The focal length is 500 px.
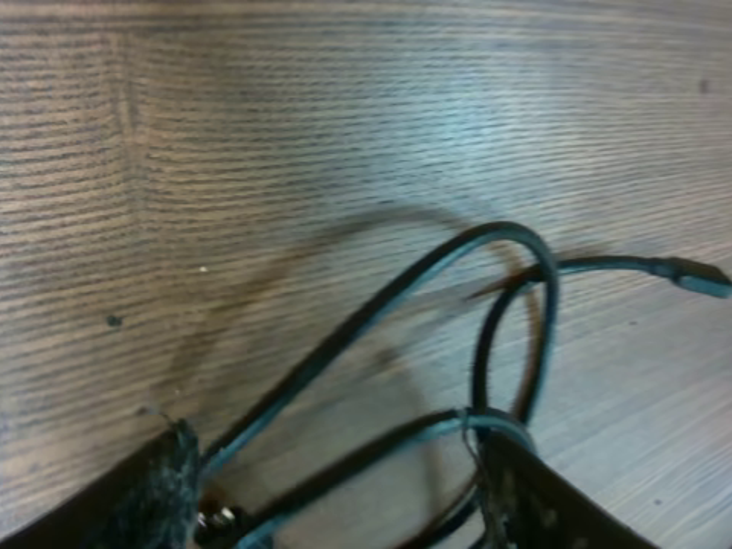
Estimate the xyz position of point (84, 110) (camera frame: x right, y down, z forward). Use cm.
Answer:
(-5.7, -3.3, 9.7)

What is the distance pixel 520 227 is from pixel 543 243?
1.6 centimetres

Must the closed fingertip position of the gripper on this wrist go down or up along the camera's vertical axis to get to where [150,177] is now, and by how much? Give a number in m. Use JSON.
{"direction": "up", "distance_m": 0.055}

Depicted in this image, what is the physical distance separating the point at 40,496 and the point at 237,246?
76mm

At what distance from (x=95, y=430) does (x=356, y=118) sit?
10.2 cm

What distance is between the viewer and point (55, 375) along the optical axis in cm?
10.8

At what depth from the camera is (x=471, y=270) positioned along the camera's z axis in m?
0.172

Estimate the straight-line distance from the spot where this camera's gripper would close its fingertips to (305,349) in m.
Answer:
0.052

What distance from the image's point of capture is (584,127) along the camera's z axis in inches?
7.15

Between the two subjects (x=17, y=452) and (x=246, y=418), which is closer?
(x=17, y=452)

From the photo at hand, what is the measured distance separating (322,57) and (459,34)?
4.4 cm

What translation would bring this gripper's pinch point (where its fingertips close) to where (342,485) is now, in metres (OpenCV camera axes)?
(-0.003, 0.039, 0.074)

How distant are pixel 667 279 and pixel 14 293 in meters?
0.270

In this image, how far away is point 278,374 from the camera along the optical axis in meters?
0.141

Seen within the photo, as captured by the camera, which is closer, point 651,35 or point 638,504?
point 651,35

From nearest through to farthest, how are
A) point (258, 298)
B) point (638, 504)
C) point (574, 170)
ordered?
1. point (258, 298)
2. point (574, 170)
3. point (638, 504)

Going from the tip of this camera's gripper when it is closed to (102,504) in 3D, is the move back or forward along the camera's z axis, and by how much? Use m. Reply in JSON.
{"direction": "back", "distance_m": 0.035}

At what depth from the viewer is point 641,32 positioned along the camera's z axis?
0.183 m

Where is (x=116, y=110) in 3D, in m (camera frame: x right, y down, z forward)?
(-0.052, -0.034, 0.100)

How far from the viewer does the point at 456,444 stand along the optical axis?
7.73 inches

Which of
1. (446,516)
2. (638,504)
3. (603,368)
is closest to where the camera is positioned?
(446,516)

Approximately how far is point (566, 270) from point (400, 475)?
0.103 metres

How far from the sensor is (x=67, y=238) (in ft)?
0.334

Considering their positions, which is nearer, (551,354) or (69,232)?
(69,232)

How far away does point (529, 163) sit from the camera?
17.1cm

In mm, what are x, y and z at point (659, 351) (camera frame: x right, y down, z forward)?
(158, 42, 272)

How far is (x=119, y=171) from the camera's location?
0.339 feet
